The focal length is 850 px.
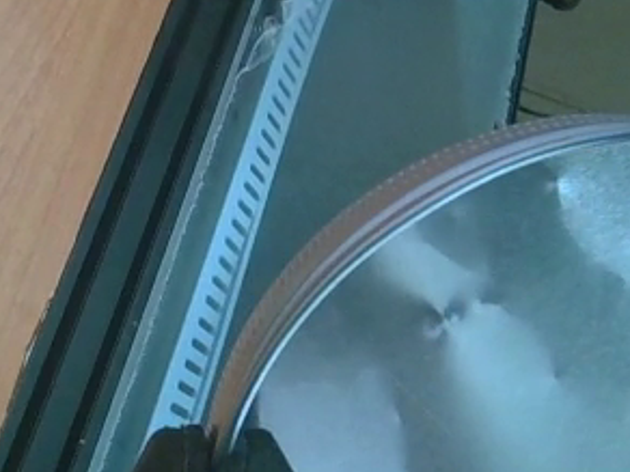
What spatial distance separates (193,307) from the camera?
0.416 m

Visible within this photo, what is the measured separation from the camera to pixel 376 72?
602mm

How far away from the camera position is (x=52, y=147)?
318 mm

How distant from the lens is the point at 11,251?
0.996 feet

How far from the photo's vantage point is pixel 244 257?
45.6 cm

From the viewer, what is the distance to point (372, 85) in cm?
59.9

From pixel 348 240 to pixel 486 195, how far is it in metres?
0.020

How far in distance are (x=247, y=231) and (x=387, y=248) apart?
363 millimetres

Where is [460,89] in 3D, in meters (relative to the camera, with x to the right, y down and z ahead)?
(0.130, -0.134, 0.782)

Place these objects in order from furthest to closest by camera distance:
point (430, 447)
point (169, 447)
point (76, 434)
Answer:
point (76, 434)
point (430, 447)
point (169, 447)

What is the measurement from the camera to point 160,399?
0.397 m

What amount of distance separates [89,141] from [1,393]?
0.346 feet

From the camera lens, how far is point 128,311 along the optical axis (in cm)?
36.9

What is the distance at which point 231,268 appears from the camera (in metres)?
0.446

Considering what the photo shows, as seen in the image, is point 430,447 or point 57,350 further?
point 57,350

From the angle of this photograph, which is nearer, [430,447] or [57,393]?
[430,447]

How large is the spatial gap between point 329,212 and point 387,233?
46.6 cm

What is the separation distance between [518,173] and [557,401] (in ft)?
0.104

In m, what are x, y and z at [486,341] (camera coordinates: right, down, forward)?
(0.020, 0.012, 0.105)

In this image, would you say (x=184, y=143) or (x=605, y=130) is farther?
(x=184, y=143)

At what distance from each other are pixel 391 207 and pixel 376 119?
0.529 meters

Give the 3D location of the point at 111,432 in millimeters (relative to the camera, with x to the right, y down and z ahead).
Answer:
(-89, 85, 365)

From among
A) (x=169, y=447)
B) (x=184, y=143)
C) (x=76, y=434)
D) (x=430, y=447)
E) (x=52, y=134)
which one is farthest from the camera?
(x=184, y=143)
